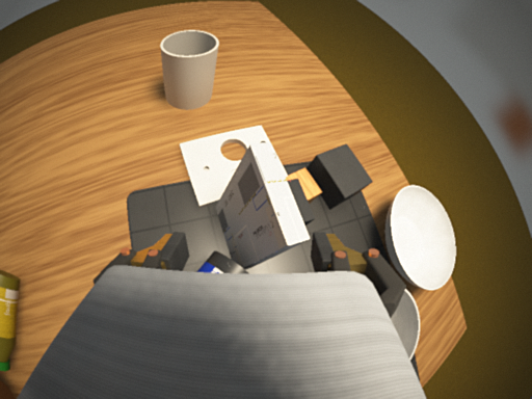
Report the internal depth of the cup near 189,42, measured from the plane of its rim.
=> 3.9 inches
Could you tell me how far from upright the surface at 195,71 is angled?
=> 0 deg
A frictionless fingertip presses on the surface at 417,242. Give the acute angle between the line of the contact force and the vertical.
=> 0 deg
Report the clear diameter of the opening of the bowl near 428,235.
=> 6.5 inches
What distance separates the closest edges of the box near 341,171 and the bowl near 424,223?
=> 1.6 inches
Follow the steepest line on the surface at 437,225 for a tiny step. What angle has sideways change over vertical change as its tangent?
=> 34 deg
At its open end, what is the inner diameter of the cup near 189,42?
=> 3.1 inches
